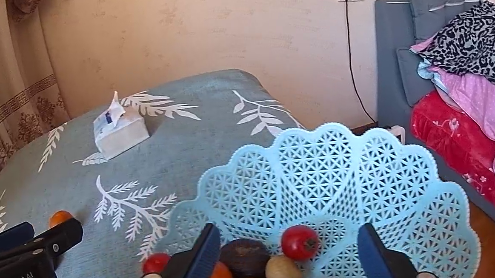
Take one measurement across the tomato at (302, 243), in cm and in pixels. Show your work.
Actual size ~ 2.9 cm
Endpoints: (280, 242), (319, 245)
Size in the image = sqrt((319 - 280)**2 + (245 - 242)**2) = 39 px
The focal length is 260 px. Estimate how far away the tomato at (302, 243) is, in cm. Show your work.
Distance from the camera = focal length * actual size / size in the image = 260 * 2.9 / 39 = 19.3 cm
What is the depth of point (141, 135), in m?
0.401
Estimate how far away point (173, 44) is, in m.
1.024
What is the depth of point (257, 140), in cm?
34.8
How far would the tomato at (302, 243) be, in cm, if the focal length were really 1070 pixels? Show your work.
Distance from the camera = focal length * actual size / size in the image = 1070 * 2.9 / 39 = 79.6 cm
